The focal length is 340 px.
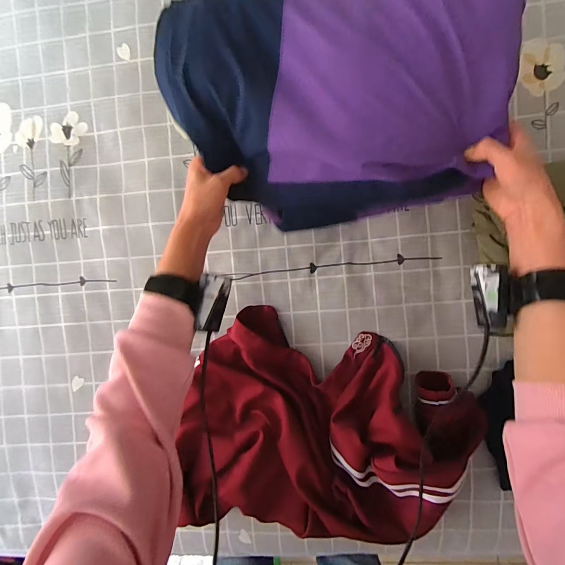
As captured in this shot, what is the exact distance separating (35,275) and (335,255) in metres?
0.563

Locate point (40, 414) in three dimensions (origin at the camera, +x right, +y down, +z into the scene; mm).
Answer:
(-466, 255, 647)

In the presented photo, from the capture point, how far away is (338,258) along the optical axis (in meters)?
0.581

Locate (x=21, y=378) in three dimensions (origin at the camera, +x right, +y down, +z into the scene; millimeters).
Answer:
(-502, 184, 645)

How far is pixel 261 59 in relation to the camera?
368 millimetres

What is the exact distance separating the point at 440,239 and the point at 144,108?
0.564 meters

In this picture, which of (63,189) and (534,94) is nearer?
(534,94)

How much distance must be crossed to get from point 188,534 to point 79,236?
0.596 metres

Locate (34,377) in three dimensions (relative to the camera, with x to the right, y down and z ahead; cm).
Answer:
(-47.5, 18.2, 64.3)

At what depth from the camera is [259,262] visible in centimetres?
59.1

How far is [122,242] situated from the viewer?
61.2 cm

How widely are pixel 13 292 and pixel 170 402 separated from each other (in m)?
0.494

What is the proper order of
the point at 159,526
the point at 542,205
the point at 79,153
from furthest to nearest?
the point at 79,153 > the point at 542,205 > the point at 159,526

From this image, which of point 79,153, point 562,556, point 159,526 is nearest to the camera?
point 562,556

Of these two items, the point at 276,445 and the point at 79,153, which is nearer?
the point at 276,445

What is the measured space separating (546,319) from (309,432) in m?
0.385

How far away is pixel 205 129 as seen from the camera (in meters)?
0.405

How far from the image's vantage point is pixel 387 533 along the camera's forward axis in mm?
523

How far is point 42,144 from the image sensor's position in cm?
62.6

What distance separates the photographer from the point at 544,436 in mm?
304

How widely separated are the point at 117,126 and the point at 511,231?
646 millimetres

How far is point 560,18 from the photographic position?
52.5 cm
